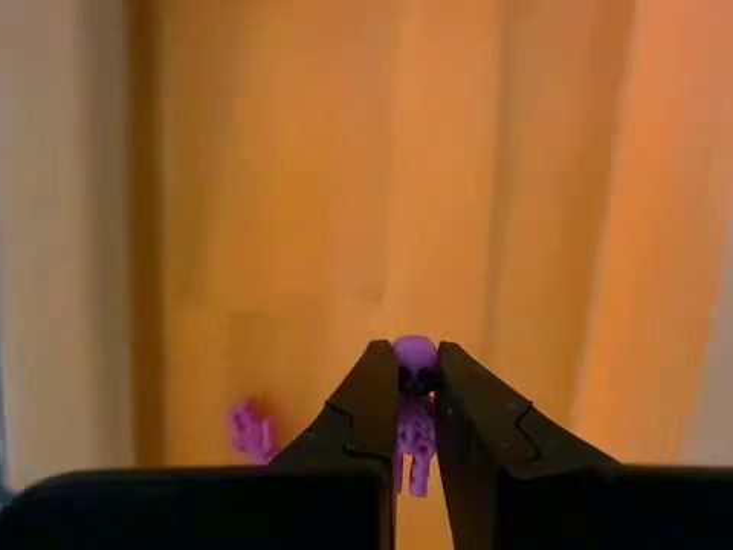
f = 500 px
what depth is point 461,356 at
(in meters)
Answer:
It's 0.096 meters away.
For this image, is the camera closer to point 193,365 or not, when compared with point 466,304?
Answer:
No
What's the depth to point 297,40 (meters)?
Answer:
It's about 0.179 meters away.
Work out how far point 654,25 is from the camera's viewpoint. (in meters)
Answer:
I'd say 0.154 meters.
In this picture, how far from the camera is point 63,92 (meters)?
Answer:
The depth is 0.165 meters.
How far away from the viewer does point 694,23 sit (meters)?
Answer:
Its depth is about 0.153 meters.
